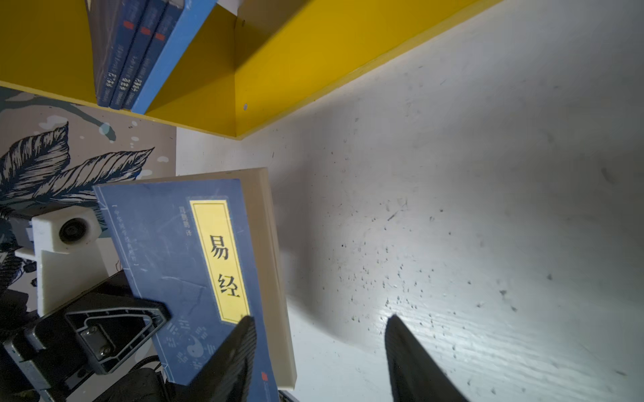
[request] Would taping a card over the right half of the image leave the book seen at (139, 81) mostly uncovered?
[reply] yes
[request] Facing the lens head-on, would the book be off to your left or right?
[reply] right
